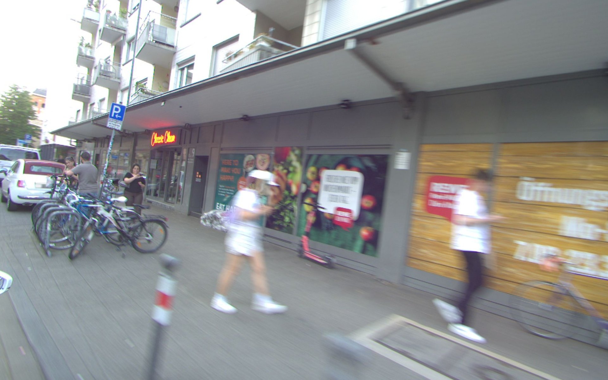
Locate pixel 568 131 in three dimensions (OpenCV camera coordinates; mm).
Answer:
(3555, -874, 4222)

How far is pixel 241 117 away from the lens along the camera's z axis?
927 cm

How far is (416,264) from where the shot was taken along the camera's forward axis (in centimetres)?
551

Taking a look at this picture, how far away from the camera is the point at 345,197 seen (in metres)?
6.71

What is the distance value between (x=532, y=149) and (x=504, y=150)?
1.16 ft

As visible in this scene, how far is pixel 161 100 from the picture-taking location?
956cm

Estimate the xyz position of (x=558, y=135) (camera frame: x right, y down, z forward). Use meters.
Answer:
(3.46, -0.83, 4.27)

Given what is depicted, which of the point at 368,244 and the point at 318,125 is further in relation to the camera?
the point at 318,125

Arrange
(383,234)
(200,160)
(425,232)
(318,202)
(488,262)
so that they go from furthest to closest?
(200,160) > (318,202) > (383,234) > (425,232) > (488,262)

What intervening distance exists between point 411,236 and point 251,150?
5.49 meters

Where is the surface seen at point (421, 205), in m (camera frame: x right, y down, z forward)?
(2.07, 0.12, 5.54)

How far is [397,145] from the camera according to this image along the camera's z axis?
584 cm

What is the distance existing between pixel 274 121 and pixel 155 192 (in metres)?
9.90

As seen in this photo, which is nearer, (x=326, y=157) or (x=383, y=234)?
(x=383, y=234)

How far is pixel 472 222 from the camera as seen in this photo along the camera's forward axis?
11.8 ft

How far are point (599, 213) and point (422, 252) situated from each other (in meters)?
2.37

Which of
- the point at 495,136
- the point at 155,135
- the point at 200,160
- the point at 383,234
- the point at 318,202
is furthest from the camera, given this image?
the point at 155,135

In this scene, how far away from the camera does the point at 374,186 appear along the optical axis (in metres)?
6.20

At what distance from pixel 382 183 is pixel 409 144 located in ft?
2.83

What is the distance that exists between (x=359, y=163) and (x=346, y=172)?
1.22ft

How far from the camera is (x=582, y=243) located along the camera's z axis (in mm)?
4054

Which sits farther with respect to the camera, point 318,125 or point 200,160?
point 200,160

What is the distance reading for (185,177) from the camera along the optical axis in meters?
12.3
